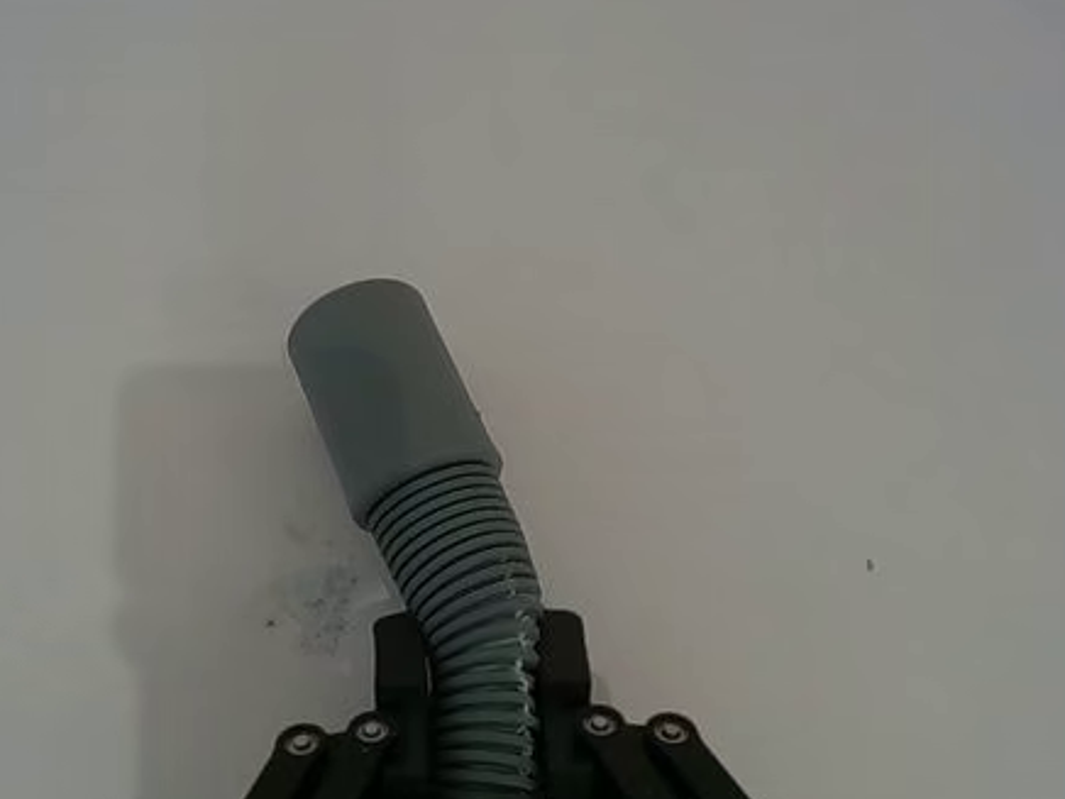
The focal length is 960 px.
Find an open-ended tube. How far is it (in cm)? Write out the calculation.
Position in the image: (392, 384)
Opposite edges: (393, 575), (524, 534)
Apparent span = sqrt((524 - 393)^2 + (575 - 534)^2) = 137 px
True span ≈ 2.4 cm
Depth = focal length * true span / apparent span = 960 * 2.4 / 137 = 16.8 cm
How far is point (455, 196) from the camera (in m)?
0.210
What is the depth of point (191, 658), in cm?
17.4
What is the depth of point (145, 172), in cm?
20.9
